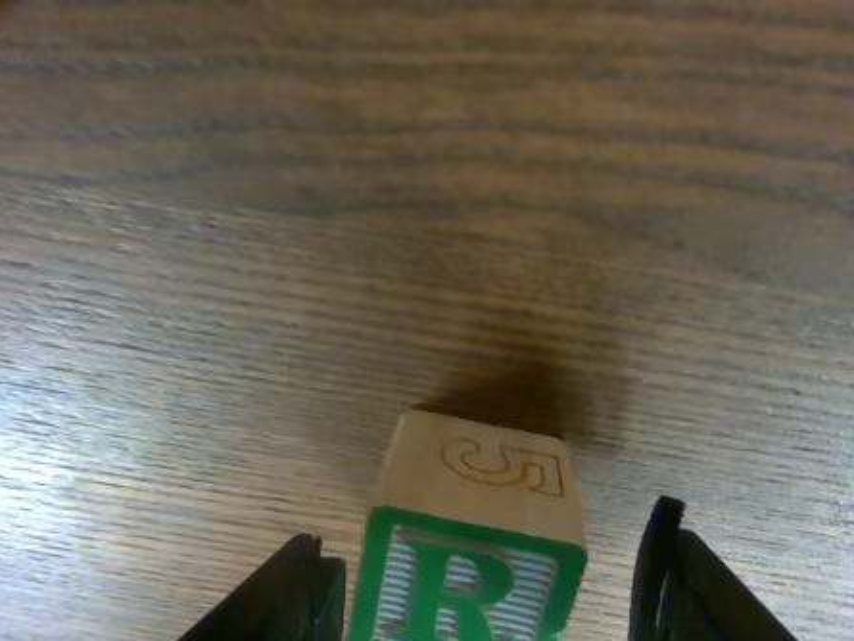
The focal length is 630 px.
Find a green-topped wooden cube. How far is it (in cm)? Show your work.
Location: (473, 559)
Edges: (367, 535), (579, 578)
Span in the image = √((579 − 367)² + (578 − 535)²) = 216 px
Physical span ≈ 3.0 cm
Distance from the camera = focal length × physical span / span in the image = 630 × 3.0 / 216 = 8.8 cm
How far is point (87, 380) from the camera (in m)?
0.116
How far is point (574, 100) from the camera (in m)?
0.093
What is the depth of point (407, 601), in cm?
8.8
